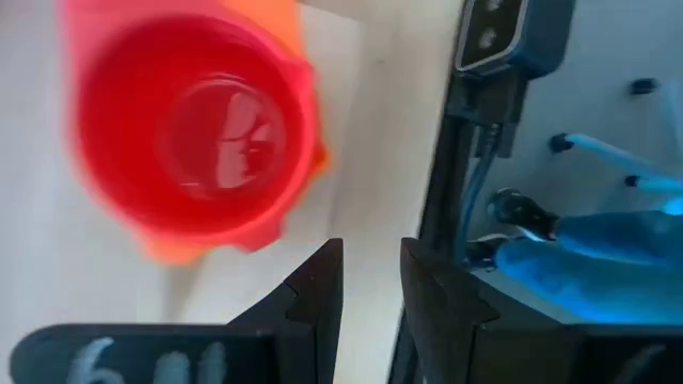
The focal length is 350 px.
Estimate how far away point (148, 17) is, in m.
0.115
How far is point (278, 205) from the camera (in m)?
0.122
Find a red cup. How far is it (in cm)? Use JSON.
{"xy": [197, 144], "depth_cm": 15.3}
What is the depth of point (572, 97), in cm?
113.2
